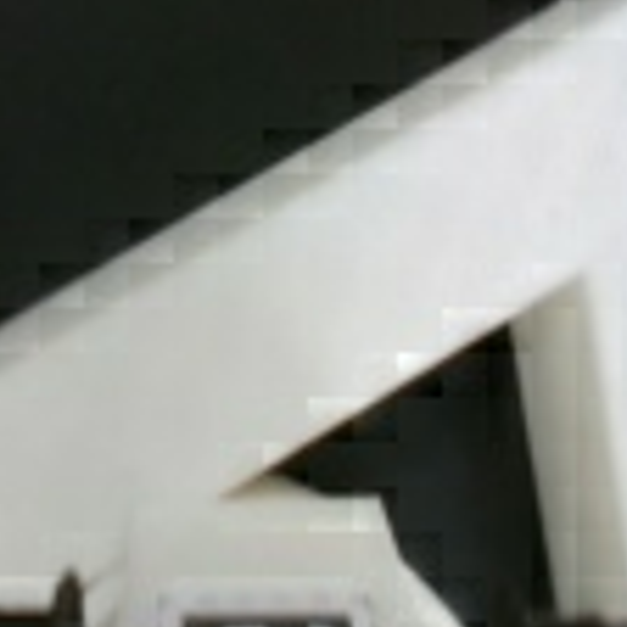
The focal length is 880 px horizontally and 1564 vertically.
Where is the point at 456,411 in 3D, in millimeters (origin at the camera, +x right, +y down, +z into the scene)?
(26, 10, 169)

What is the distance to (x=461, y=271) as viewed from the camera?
5.38 inches

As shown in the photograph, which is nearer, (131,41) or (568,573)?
(131,41)

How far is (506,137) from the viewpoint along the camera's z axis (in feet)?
0.450

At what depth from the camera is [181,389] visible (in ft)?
0.414

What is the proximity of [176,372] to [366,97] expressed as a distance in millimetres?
53

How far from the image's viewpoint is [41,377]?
120 millimetres

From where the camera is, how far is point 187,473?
0.127 meters

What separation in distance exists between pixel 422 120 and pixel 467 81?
0.043ft

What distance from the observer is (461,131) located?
0.135 meters

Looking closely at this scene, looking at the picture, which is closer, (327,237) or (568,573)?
(327,237)

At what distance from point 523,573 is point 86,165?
0.305 ft

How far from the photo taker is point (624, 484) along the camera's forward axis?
5.80 inches

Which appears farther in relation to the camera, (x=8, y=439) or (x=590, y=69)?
(x=590, y=69)

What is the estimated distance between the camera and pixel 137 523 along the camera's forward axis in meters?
0.126

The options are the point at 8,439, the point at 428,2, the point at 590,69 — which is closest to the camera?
the point at 8,439

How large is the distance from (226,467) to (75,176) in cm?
4.3

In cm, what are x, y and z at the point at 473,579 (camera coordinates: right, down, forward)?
(3.0, 2.8, 17.3)

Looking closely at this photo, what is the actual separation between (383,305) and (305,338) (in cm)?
1.2

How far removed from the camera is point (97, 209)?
150 millimetres

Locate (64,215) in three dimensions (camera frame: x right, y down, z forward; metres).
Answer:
(-0.043, -0.009, 0.148)

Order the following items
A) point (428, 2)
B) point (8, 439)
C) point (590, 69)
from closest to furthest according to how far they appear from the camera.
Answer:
1. point (8, 439)
2. point (590, 69)
3. point (428, 2)

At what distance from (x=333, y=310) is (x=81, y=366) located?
3.7 cm
